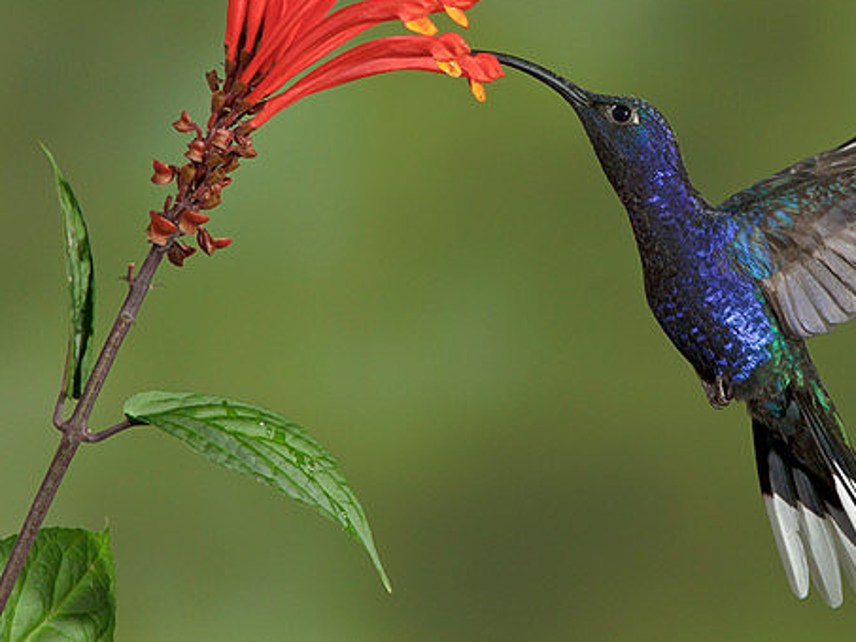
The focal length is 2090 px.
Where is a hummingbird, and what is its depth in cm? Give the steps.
Pixel: (821, 284)
Edge pixels: (792, 590), (855, 136)
Size in pixels = √((855 - 792)² + (590 - 136)²) = 458 px
Real size ≈ 11.6 cm
Depth = focal length × real size / size in pixels = 2090 × 11.6 / 458 = 52.9 cm
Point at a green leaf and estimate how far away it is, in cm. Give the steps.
Pixel: (259, 454)
Edge pixels: (138, 393), (392, 586)
Size in pixels = √((392 - 138)² + (586 - 393)²) = 319 px
Real size ≈ 5.8 cm
Depth = focal length × real size / size in pixels = 2090 × 5.8 / 319 = 38.0 cm
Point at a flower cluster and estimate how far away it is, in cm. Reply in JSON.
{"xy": [303, 38], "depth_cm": 41.0}
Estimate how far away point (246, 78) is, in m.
0.41
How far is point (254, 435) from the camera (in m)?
0.38
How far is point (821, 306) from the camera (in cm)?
53.1
